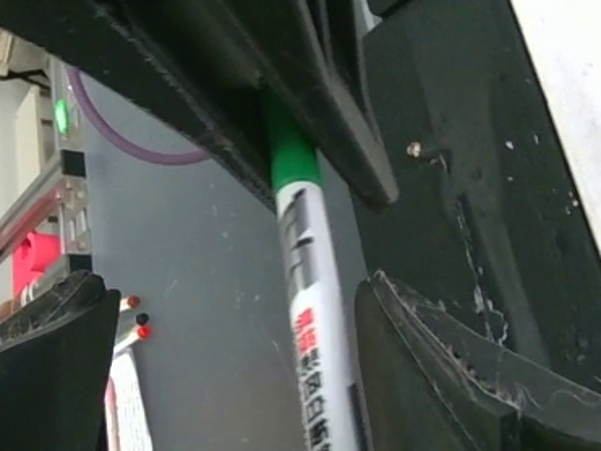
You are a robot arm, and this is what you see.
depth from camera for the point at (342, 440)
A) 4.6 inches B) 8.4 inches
A
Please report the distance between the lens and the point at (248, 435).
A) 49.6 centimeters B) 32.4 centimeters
A
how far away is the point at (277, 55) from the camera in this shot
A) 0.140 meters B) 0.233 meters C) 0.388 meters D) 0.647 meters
A
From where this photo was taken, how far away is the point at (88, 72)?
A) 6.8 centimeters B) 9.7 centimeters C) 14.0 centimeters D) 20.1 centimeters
C
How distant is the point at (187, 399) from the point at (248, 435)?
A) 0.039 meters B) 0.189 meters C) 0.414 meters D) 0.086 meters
D
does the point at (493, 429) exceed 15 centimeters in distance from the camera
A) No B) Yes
A
